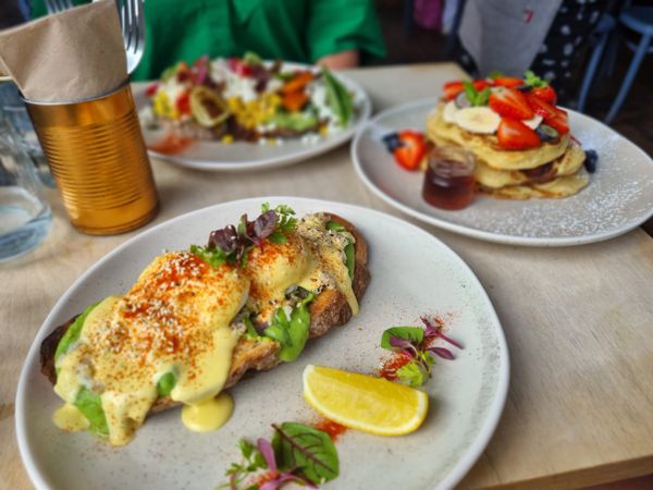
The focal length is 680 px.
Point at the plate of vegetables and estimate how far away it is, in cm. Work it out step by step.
Pixel: (247, 112)
Edge pixels: (140, 117), (369, 108)
Apparent size = √((369 - 140)² + (117 - 108)²) = 229 px
Physical size ≈ 22.8 cm
Distance from the camera = focal length × physical size / apparent size = 680 × 22.8 / 229 = 67.7 cm
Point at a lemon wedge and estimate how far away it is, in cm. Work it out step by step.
Pixel: (365, 401)
Edge pixels: (304, 384), (423, 417)
Apparent size = √((423 - 304)² + (417 - 384)²) = 123 px
Physical size ≈ 7.1 cm
Distance from the camera = focal length × physical size / apparent size = 680 × 7.1 / 123 = 39.3 cm
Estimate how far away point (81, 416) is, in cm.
38.7
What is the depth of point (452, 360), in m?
0.413
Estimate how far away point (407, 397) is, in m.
0.387
